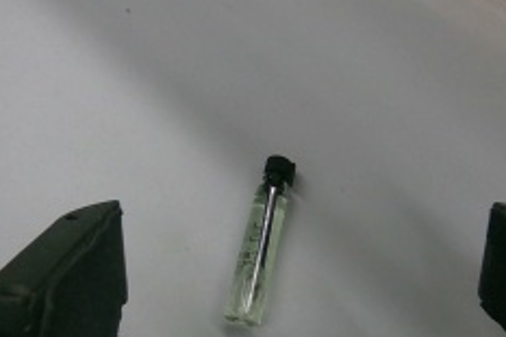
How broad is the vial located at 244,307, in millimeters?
Maybe 10 mm.
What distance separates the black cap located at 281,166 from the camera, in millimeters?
Close to 145 mm.
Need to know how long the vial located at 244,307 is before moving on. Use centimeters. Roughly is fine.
Approximately 5 cm.
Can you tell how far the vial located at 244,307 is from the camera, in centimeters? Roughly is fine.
Roughly 13 cm.
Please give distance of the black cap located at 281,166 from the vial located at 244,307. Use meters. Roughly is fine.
Looks like 0.04 m.
